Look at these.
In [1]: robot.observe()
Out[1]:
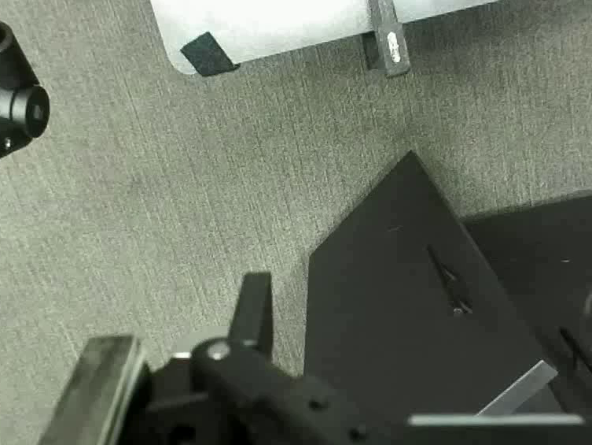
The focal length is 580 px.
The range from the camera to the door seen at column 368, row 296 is 89.3 centimetres.
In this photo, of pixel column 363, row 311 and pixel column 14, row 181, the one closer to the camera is pixel column 363, row 311.
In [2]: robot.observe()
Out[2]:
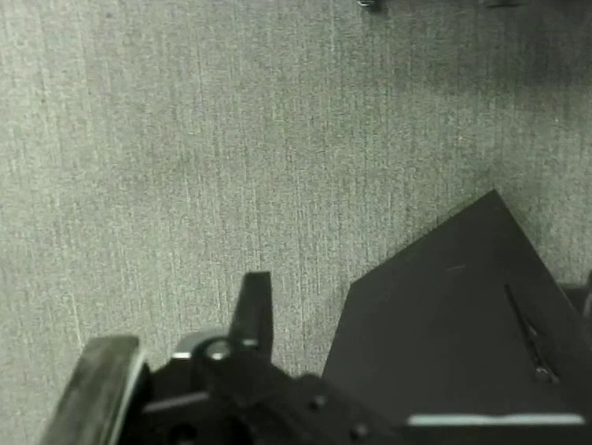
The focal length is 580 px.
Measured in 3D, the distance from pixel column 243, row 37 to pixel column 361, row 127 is 27.8 centimetres.
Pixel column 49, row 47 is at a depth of 118.8 centimetres.
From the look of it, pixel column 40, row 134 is 124.1 centimetres from the camera.
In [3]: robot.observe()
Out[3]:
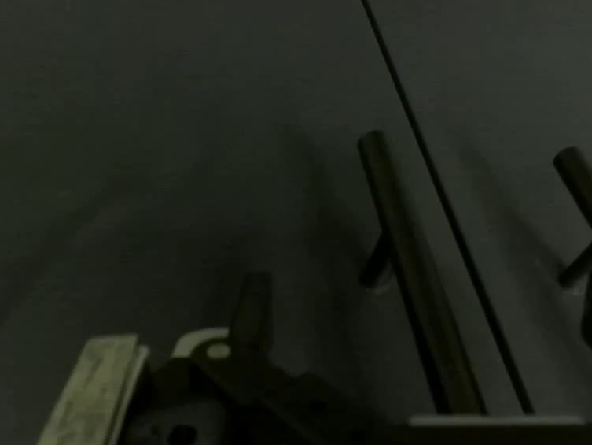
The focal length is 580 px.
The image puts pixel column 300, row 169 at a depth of 23.9 centimetres.
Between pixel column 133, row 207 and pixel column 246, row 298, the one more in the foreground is pixel column 246, row 298.
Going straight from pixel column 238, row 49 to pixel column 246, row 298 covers 18.9 centimetres.
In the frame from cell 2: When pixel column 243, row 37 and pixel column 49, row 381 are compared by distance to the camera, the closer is pixel column 243, row 37.
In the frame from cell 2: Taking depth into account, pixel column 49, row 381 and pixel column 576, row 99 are 129.6 centimetres apart.
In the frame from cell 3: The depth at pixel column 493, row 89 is 31.5 centimetres.
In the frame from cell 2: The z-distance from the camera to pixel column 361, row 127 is 109.8 centimetres.
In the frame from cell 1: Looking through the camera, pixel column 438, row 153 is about 123.9 centimetres away.
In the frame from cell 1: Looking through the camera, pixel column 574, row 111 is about 119.0 centimetres away.
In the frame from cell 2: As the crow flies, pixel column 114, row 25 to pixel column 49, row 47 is 15.0 centimetres.
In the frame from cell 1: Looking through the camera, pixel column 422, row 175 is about 101.2 centimetres away.
